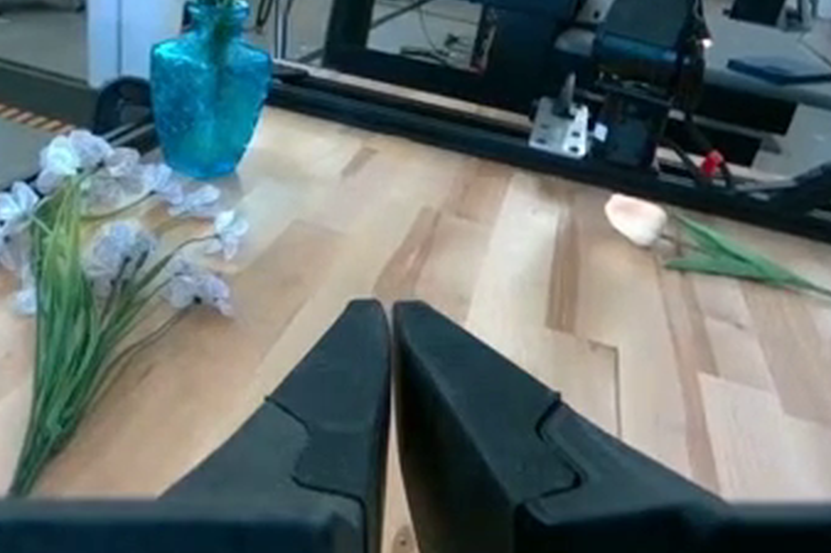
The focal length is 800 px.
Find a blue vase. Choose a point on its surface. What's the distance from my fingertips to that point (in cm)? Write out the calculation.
Where the fingertips would meet: at (393, 333), depth ≈ 11.0 cm
Blue vase: at (210, 72), depth ≈ 56.0 cm
Ahead = object depth − fingertip depth = 56.0 − 11.0 = 45.0 cm
Right of the fingertips ≈ -8.7 cm
Down from the fingertips ≈ -10.4 cm
Total distance = √(ahead² + right² + down²) = √(45.0² + (-8.7)² + (-10.4)²) = 47.0 cm
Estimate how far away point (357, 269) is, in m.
0.51
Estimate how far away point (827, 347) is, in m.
0.50
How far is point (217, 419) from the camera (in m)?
0.35
